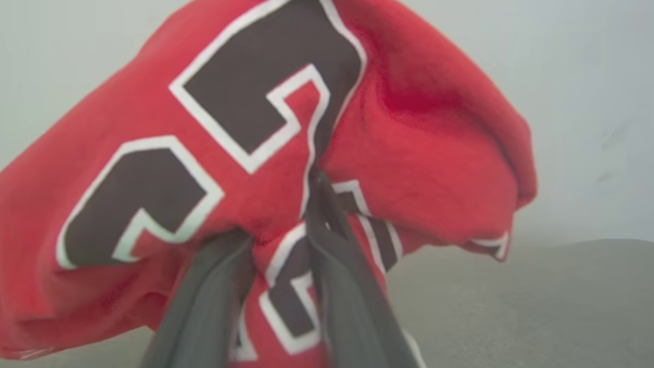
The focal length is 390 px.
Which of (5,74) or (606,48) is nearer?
(5,74)

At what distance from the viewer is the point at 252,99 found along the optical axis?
0.08 meters

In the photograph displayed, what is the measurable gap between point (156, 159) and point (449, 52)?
7.1cm

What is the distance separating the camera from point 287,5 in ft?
0.28

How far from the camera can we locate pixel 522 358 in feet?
1.28

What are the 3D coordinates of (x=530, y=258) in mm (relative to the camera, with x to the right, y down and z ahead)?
(272, 100, 550)

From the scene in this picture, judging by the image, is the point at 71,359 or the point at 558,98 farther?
the point at 558,98

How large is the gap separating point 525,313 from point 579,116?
406 millimetres

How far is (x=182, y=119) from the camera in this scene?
0.08 meters

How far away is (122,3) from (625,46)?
0.75 metres

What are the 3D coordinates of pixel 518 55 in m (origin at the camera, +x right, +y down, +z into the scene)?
(0.284, -0.192, 0.582)

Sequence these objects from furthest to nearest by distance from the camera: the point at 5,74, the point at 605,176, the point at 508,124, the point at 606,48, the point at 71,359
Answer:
the point at 605,176
the point at 606,48
the point at 5,74
the point at 71,359
the point at 508,124

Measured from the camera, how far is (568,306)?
0.47 m

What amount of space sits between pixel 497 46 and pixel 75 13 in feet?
1.82

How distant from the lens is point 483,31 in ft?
1.79

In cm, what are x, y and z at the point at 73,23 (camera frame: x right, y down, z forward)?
(-28.6, -18.0, 39.6)

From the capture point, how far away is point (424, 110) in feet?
0.33

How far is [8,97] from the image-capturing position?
413 millimetres

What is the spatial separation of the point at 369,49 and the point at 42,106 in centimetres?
49.1

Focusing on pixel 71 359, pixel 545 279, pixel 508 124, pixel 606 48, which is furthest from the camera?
pixel 606 48

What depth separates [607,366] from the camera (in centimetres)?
39.6

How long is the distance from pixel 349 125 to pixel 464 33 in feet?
1.68

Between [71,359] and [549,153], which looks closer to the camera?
[71,359]
